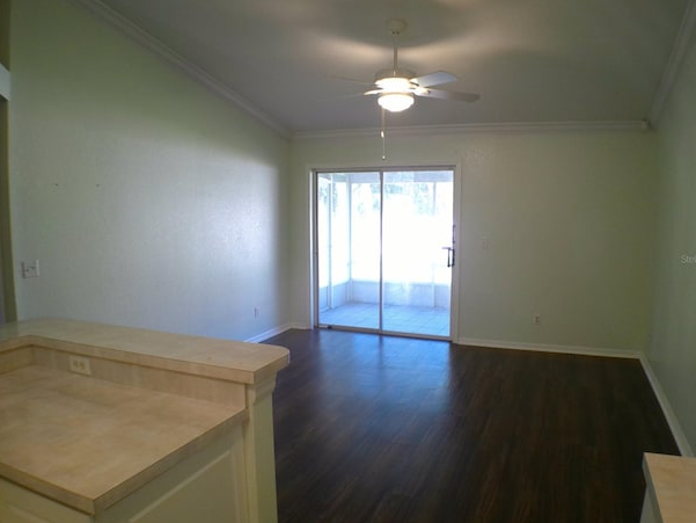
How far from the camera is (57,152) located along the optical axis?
2813 mm

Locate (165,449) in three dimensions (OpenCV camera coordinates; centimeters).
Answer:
(-49, 50, 117)

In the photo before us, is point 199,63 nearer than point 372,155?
Yes

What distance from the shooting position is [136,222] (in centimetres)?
342

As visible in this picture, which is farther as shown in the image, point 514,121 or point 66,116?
point 514,121

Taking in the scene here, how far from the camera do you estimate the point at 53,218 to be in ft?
9.17

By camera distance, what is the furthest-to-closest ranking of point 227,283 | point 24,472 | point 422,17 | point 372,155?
point 372,155
point 227,283
point 422,17
point 24,472

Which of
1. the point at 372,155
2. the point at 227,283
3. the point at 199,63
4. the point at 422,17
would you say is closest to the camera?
the point at 422,17

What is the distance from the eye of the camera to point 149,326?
141 inches

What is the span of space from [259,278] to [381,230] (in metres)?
1.64

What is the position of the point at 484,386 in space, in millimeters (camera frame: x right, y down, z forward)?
(1215, 1109, 3851)

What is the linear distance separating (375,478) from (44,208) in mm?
2591

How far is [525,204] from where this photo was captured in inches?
190

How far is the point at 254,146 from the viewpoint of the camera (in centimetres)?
493

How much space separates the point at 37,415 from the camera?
1.38 m

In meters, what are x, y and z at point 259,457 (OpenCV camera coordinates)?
(-0.29, 0.65, 1.45)

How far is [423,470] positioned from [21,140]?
3058 millimetres

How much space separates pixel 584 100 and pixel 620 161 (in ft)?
3.05

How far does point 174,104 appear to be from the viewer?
3.74 m

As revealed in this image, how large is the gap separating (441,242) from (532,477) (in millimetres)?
3137

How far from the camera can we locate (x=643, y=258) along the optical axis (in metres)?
4.52

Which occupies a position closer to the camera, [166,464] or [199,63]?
[166,464]

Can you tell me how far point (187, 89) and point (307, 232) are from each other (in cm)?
237
